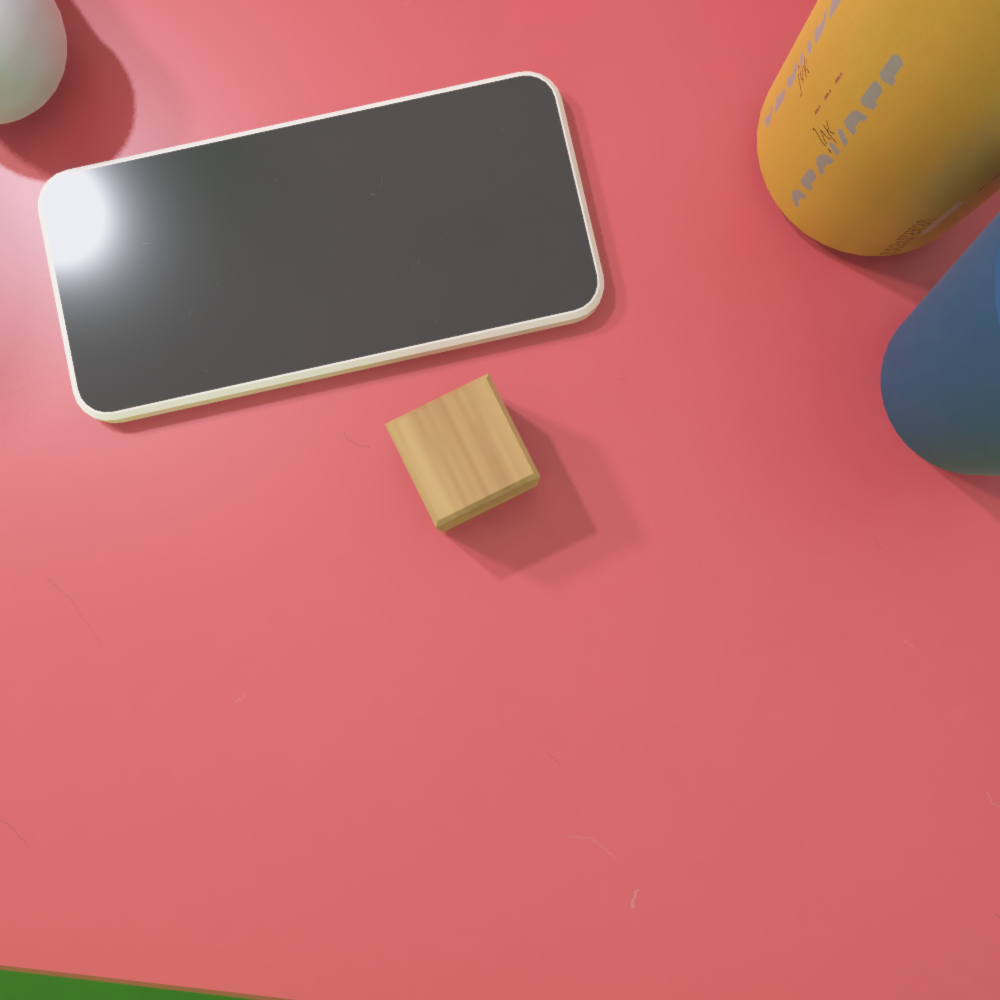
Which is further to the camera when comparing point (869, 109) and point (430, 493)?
point (430, 493)

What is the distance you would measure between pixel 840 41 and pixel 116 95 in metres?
0.202

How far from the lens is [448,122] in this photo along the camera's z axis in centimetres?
30.1

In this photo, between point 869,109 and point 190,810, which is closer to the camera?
point 869,109

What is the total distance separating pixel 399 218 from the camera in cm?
29.9

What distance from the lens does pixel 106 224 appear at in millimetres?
299

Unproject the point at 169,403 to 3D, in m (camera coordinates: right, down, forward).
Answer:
(-0.091, -0.027, 0.296)

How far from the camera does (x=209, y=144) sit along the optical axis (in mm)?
301

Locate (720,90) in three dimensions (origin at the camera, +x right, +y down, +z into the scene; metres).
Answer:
(0.064, -0.118, 0.310)

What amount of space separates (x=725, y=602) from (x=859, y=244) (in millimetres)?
105

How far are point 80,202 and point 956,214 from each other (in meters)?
0.235

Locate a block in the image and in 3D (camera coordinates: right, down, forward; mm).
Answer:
(464,453), at (-9, -12, 272)

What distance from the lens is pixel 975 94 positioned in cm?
20.7

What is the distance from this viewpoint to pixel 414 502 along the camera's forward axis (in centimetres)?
30.1

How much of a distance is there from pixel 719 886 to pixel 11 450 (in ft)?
0.758

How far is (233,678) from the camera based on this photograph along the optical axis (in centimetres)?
29.7

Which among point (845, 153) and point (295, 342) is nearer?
point (845, 153)

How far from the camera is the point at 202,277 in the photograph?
0.977ft
